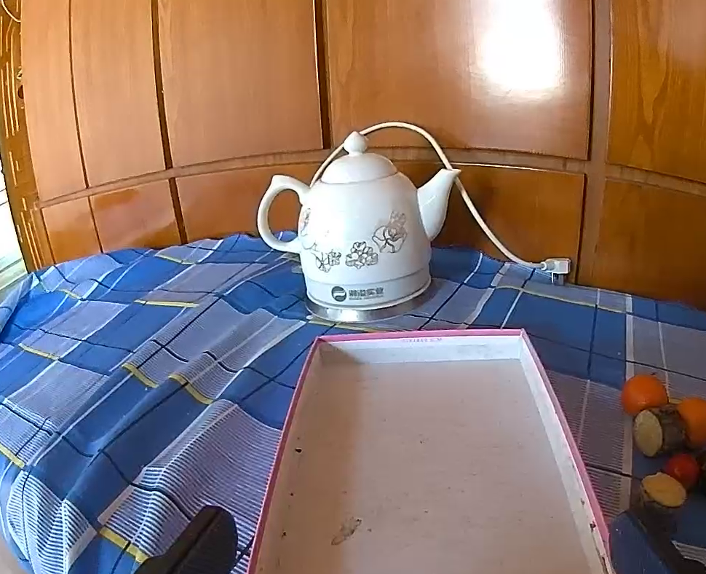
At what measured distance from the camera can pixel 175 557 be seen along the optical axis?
76 mm

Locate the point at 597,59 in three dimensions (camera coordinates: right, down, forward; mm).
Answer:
(281, -302, 446)

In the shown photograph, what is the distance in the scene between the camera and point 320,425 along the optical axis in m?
0.335

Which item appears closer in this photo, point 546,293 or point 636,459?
point 636,459

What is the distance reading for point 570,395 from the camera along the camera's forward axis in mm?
338

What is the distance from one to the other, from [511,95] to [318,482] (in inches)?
19.85

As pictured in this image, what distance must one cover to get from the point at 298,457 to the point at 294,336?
0.609ft

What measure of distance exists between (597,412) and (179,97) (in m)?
0.859

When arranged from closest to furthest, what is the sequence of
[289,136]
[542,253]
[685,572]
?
1. [685,572]
2. [542,253]
3. [289,136]

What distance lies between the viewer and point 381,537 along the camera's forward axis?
233 mm

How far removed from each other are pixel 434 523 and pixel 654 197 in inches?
19.17

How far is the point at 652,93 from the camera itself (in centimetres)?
42.3

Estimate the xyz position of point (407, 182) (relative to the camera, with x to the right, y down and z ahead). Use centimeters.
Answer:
(5.7, -11.8, 49.0)

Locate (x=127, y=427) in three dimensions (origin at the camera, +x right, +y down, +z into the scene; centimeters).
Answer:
(-19.5, 10.7, 33.1)

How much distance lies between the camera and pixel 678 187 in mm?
450

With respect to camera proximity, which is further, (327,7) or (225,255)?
(225,255)

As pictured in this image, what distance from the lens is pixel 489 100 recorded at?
0.537 meters

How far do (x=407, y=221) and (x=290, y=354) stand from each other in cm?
18.3

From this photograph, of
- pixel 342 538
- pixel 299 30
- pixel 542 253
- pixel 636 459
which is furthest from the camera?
pixel 299 30

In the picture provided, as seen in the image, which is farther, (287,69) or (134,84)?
(134,84)

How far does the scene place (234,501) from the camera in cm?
27.3

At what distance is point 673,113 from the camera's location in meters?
0.418

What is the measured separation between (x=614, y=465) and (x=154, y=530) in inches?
12.71
